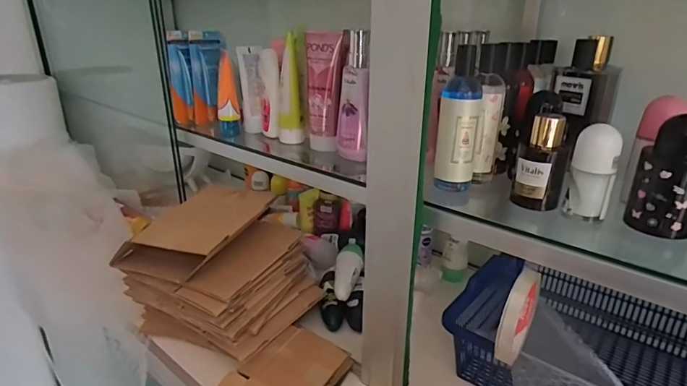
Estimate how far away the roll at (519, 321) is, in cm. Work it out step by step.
Endpoints: (533, 269), (502, 362)
Actual size ~ 9.0 cm
Size in the image = sqrt((533 - 502)**2 + (362 - 269)**2) = 98 px
Focal length ~ 430 px
Distance = focal length * actual size / size in the image = 430 * 9.0 / 98 = 39.5 cm
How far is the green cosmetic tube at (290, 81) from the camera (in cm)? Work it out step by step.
Endpoints: (291, 32), (291, 145)
Actual size ~ 16.4 cm
Size in the image = 145 - 32 = 113 px
Distance = focal length * actual size / size in the image = 430 * 16.4 / 113 = 62.4 cm
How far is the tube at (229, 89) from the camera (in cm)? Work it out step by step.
Endpoints: (226, 51), (226, 138)
Actual size ~ 13.3 cm
Size in the image = 138 - 51 = 87 px
Distance = focal length * actual size / size in the image = 430 * 13.3 / 87 = 65.7 cm
